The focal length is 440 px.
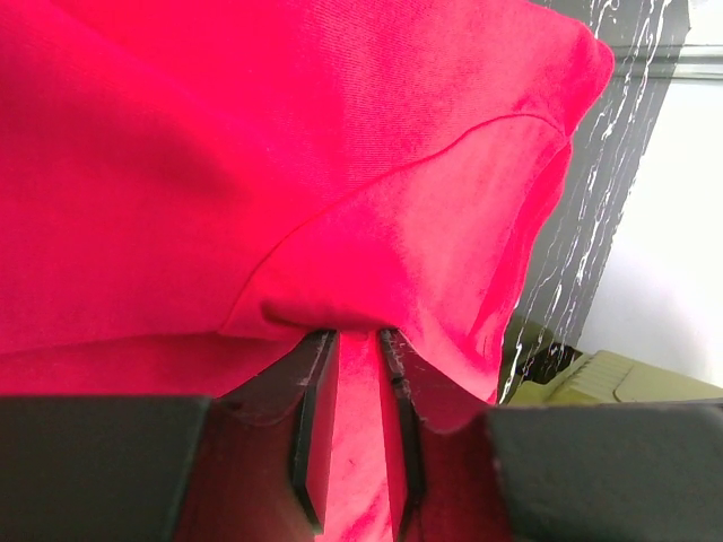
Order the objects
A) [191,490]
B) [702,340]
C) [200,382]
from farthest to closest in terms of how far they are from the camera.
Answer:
[702,340] → [200,382] → [191,490]

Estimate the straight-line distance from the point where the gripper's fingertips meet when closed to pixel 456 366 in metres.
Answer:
0.078

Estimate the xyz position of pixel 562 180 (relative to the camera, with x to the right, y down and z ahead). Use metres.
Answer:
(0.117, -0.056, 0.257)

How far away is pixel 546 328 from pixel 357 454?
0.244 metres

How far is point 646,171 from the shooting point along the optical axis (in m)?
0.488

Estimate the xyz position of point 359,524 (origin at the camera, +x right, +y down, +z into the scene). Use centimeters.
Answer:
(-0.2, 12.2, 21.4)

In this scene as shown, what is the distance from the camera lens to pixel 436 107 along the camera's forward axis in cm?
14.7

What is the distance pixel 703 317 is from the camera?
0.482 meters

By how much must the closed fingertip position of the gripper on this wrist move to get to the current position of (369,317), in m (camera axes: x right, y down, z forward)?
(0.004, -0.005, 0.000)

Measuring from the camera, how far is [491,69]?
0.164 meters

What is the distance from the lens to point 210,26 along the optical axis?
8.7cm

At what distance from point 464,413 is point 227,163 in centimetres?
7.0

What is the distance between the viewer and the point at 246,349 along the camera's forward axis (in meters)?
0.125

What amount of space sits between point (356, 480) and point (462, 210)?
130 millimetres

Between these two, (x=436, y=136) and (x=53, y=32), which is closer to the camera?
(x=53, y=32)

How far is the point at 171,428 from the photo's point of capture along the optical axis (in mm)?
33

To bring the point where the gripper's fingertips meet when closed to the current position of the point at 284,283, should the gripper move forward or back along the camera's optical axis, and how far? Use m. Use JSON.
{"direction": "back", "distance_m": 0.027}

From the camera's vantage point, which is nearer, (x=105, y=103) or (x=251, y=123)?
(x=105, y=103)

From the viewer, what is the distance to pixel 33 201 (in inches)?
2.96

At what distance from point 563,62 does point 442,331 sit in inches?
5.36

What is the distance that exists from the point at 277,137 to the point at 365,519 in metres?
0.191

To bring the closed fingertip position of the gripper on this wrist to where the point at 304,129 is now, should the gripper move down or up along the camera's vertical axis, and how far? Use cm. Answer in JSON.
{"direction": "up", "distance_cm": 5.7}

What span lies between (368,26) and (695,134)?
0.530 meters

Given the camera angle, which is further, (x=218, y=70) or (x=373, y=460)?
(x=373, y=460)

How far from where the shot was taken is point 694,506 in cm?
2.9

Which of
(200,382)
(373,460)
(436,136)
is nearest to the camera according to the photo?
(200,382)

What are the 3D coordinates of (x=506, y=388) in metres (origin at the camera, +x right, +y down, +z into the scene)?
(0.112, 0.089, 0.343)
